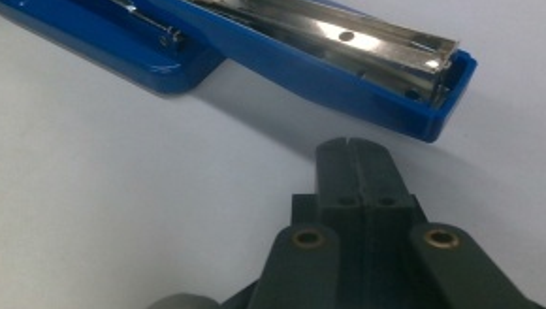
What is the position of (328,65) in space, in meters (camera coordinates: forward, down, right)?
(0.103, -0.023, 0.014)

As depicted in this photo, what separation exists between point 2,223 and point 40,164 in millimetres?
20

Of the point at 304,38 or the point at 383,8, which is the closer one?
the point at 304,38

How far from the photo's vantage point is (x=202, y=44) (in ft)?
0.470

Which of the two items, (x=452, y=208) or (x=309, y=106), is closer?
(x=452, y=208)

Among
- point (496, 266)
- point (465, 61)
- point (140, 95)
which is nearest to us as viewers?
point (496, 266)

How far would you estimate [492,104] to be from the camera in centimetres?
13.4

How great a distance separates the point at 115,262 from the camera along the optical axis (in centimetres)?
11.4

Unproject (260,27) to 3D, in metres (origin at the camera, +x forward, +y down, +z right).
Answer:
(0.116, -0.036, -0.003)

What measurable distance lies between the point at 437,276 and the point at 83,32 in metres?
0.146

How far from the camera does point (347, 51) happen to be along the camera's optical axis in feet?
0.332

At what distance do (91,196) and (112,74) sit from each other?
50 millimetres

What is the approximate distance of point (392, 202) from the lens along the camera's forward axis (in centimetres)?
7.6

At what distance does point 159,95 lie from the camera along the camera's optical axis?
14.6 centimetres

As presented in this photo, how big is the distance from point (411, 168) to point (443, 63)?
0.041m

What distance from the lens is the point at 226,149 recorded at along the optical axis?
0.132 metres

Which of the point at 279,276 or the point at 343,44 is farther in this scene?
the point at 343,44

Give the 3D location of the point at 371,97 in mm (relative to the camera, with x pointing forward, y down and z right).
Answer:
(99, -14, 24)

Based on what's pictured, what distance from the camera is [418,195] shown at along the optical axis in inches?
4.63

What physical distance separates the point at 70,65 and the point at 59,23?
16mm

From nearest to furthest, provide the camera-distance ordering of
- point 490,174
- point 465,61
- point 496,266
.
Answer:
point 496,266, point 465,61, point 490,174

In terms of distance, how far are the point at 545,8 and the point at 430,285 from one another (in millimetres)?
156

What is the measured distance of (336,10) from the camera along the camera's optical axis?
0.358 ft
